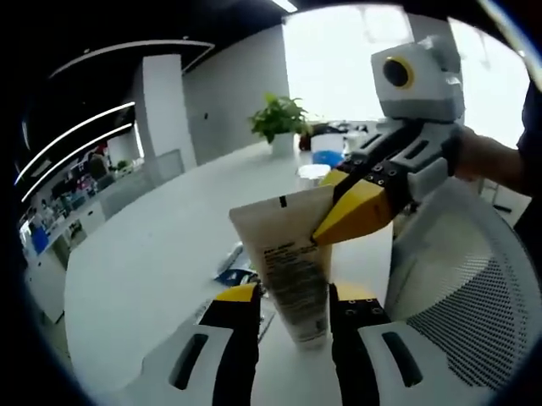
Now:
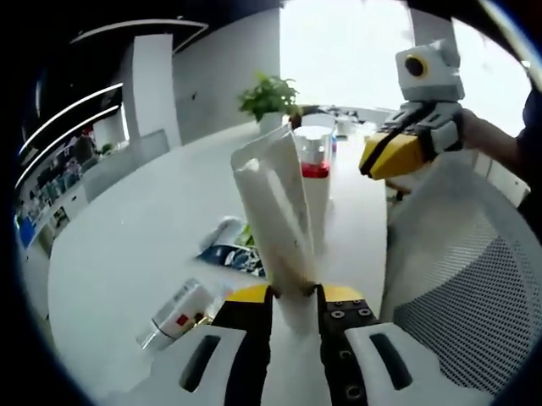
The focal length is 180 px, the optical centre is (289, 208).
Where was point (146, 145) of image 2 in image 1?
[161, 165]
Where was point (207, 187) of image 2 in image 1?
[222, 211]
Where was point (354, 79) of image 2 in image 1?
[361, 92]
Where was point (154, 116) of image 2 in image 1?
[168, 135]
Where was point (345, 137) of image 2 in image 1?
hidden
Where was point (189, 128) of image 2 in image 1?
[203, 148]
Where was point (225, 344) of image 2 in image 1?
on the gripper
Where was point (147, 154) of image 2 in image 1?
[163, 173]
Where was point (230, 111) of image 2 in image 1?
[243, 131]
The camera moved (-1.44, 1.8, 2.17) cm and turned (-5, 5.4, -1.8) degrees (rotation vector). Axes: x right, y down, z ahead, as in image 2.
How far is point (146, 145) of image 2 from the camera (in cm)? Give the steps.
In image 1: (161, 165)
Lens distortion: too large to triangulate
Depth by eye ≈ 129.6 cm
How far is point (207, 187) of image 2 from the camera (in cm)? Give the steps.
In image 1: (222, 211)
Lens distortion: too large to triangulate
Depth by eye ≈ 44.4 cm
